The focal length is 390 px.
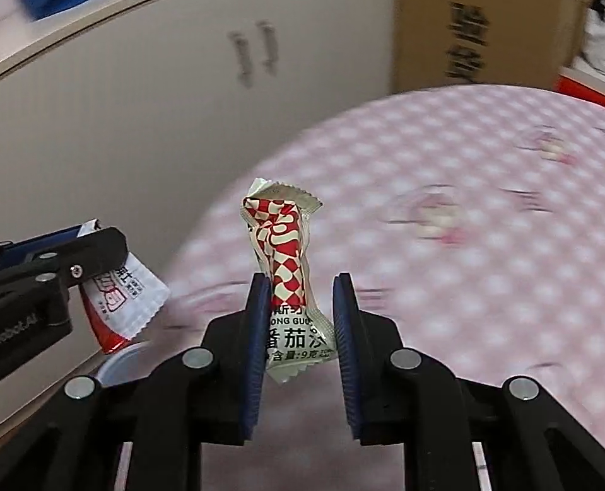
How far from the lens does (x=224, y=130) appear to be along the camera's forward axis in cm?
78.8

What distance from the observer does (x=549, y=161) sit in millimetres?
269

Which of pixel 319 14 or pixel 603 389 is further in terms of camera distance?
pixel 319 14

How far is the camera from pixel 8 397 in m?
0.712

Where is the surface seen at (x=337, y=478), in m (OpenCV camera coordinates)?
(0.016, 0.110, 0.158)

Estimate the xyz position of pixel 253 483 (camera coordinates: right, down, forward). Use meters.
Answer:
(-0.022, 0.114, 0.159)

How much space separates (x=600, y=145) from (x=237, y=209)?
33.0 centimetres

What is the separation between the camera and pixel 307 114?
94.5 cm

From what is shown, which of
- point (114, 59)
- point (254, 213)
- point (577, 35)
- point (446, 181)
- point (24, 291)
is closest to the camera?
point (24, 291)

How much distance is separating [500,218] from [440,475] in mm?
226

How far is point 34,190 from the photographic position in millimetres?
544

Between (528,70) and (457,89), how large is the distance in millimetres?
650

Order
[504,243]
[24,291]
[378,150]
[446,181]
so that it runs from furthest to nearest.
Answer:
[378,150] → [446,181] → [504,243] → [24,291]

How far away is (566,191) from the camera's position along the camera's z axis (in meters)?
0.248

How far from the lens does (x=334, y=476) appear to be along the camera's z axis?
0.522 ft

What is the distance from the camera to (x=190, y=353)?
84mm

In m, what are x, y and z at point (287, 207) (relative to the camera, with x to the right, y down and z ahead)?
(-0.005, -0.013, 0.134)

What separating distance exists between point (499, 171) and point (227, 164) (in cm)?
67.9

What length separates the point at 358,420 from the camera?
0.073 meters

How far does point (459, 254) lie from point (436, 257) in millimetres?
16

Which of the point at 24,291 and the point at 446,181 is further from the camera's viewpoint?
the point at 446,181

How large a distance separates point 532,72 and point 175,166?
2.851ft

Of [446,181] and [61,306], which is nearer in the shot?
[61,306]
